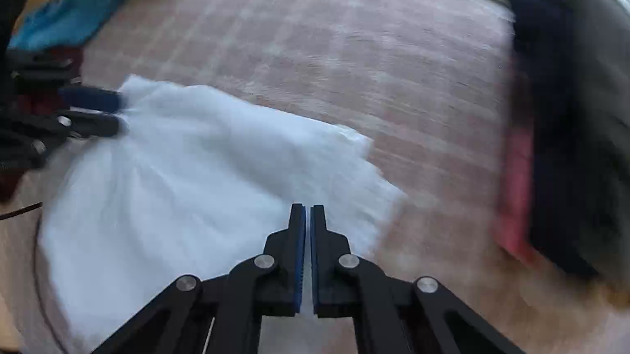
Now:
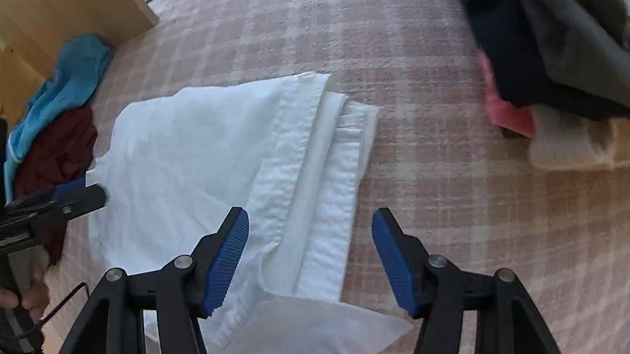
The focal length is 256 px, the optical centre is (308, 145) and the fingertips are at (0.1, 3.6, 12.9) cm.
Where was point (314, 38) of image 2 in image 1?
[355, 79]
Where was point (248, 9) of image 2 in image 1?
[288, 13]
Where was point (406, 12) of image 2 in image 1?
[455, 88]
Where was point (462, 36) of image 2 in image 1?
[498, 135]
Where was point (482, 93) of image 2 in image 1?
[499, 206]
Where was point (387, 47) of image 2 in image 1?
[426, 122]
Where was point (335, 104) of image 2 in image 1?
[365, 176]
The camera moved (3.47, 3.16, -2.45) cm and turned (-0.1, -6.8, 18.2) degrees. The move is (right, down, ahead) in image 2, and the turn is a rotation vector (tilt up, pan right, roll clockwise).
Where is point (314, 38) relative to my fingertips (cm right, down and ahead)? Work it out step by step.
In image 1: (355, 79)
Lens distortion: small
With the camera's turn undone = (355, 79) rotated by (0.1, 6.8, -18.2) degrees = (363, 60)
Parallax in x = 363 - 314 = 49 px
Pixels from centre = 363 - 308 = 55 px
Depth = (focal length × move right - pixels from centre × move ahead) / parallax = (256 × 3.47 - 55 × (-2.45)) / 49 = (888.32 - (-134.75)) / 49 = 1023.07 / 49 = 20.9 cm
Right of the camera ≈ 0.5 cm
Down from the camera ≈ -9.3 cm
From the fingertips = (right, down, depth) - fingertips = (0.5, -9.3, 20.9) - (0.1, 3.6, 12.9) = (0.4, -12.9, 8.0) cm
If I closed now, would that point be between the fingertips? no
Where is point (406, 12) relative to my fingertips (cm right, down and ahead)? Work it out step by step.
In image 1: (455, 88)
Lens distortion: significant, but it mostly cancels in the depth
With the camera's turn undone = (455, 88) rotated by (0.1, 6.8, -18.2) degrees = (470, 32)
Parallax in x = 470 - 406 = 64 px
Pixels from centre = 470 - 308 = 162 px
Depth = (focal length × move right - pixels from centre × move ahead) / parallax = (256 × 3.47 - 162 × (-2.45)) / 64 = (888.32 - (-396.9)) / 64 = 1285.22 / 64 = 20.1 cm
Right of the camera ≈ 8.9 cm
Down from the camera ≈ -12.3 cm
From the fingertips = (right, down, depth) - fingertips = (8.9, -12.3, 20.1) - (0.1, 3.6, 12.9) = (8.8, -15.9, 7.2) cm
If I closed now, would that point be between the fingertips? no
